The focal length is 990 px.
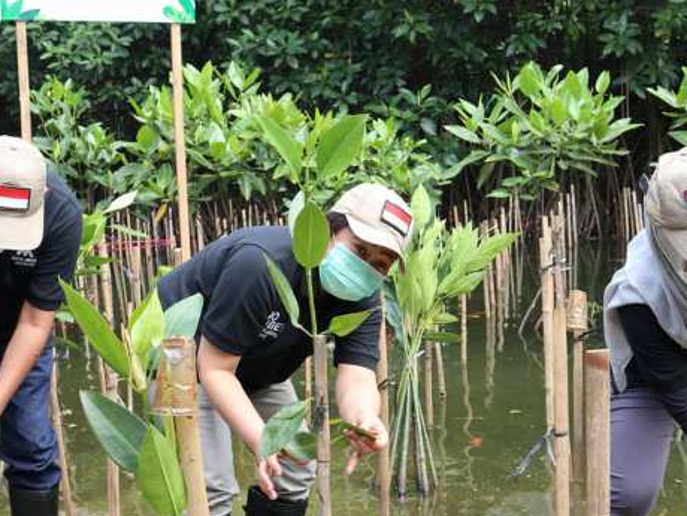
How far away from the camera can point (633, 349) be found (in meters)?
2.71

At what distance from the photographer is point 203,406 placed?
2.87m

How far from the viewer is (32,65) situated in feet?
34.0

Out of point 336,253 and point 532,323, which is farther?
point 532,323

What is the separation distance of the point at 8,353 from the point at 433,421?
240cm

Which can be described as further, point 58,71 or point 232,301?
point 58,71

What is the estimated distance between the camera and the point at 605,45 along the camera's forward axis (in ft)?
28.9

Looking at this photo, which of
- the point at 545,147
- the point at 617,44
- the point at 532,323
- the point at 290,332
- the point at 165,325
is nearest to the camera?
the point at 165,325

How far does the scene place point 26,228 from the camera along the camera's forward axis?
2.62m

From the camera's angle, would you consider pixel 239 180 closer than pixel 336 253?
No

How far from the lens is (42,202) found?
2688 millimetres

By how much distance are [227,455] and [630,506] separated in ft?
3.83

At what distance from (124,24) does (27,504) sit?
23.8 ft

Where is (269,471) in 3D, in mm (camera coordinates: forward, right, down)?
(2252, -170, 491)

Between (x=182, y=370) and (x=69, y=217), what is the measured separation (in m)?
1.52

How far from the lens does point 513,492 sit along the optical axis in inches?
150

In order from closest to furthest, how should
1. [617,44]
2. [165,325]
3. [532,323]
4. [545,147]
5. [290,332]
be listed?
[165,325]
[290,332]
[545,147]
[532,323]
[617,44]

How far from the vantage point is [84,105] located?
6.90 m

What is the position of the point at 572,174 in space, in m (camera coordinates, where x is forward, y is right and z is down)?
(7.41, 1.68, -0.61)

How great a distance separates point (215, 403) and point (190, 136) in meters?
3.51

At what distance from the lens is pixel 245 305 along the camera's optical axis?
2.51 metres

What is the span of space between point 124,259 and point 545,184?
9.24 ft

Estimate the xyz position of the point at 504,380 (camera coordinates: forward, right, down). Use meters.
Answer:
(5.34, 0.86, 0.66)
